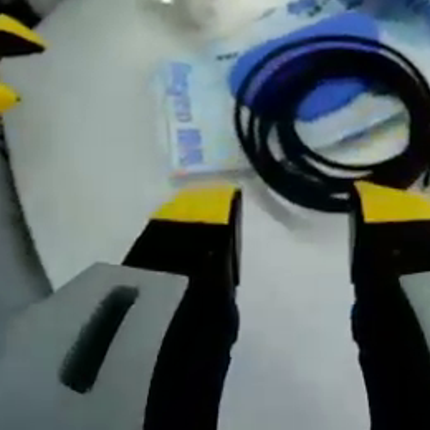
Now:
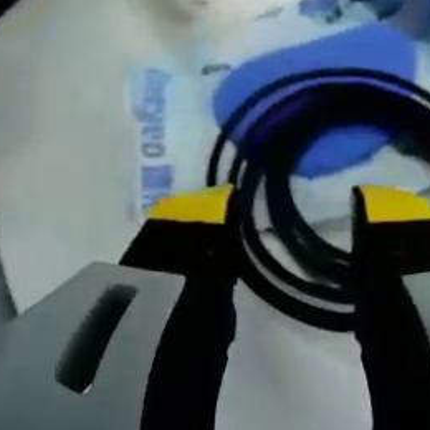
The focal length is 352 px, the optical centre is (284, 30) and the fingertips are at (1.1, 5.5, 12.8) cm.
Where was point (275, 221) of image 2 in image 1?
[288, 153]
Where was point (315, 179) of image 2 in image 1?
[313, 120]
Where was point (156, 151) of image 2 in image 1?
[186, 118]
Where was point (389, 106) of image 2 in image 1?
[362, 60]
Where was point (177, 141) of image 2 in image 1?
[201, 113]
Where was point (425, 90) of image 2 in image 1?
[390, 46]
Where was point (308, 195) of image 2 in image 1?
[310, 132]
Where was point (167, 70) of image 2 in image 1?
[187, 62]
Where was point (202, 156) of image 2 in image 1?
[223, 119]
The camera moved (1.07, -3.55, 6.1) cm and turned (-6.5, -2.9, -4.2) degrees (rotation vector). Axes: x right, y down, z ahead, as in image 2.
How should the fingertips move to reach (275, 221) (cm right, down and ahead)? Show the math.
Same point in image 1: (288, 153)
Lens distortion: too large to triangulate
Estimated depth ≈ 12.9 cm
Right of the camera ≈ -0.4 cm
Down from the camera ≈ 7.8 cm
From the fingertips = (right, down, depth) - fingertips = (-0.4, 7.8, 12.9) - (1.1, 5.5, 12.8) = (-1.5, 2.3, 0.1) cm
Between the fingers? no
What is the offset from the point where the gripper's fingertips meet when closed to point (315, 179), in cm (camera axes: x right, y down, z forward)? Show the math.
Same point in image 1: (313, 120)
Lens distortion: too large to triangulate
Estimated depth ≈ 14.6 cm
Right of the camera ≈ 1.4 cm
Down from the camera ≈ 6.6 cm
From the fingertips = (right, down, depth) - fingertips = (1.4, 6.6, 14.6) - (1.1, 5.5, 12.8) = (0.3, 1.1, 1.8) cm
Between the fingers? no
